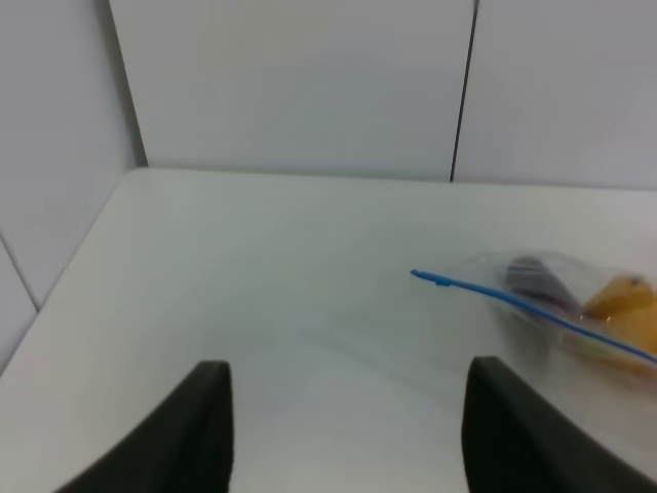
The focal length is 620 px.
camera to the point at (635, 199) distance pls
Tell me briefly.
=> Roughly 71.5 centimetres from the viewpoint.
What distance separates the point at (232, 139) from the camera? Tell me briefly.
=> Close to 74.7 centimetres.
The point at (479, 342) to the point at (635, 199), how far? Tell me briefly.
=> Approximately 31.6 centimetres.
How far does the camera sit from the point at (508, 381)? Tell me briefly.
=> Somewhere near 10.8 centimetres.
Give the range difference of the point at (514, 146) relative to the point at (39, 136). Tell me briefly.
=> That's about 14.9 centimetres.
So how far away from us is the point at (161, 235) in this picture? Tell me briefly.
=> Around 66.1 centimetres.
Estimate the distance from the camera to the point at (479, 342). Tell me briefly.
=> Approximately 53.2 centimetres.
